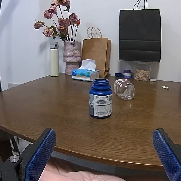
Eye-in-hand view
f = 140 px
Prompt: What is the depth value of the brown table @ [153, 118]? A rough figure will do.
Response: roughly 0.38m

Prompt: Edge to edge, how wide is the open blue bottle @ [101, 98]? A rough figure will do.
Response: roughly 0.06m

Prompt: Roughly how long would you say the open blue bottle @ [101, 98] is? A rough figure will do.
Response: roughly 0.11m

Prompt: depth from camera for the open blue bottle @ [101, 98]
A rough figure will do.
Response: roughly 0.36m

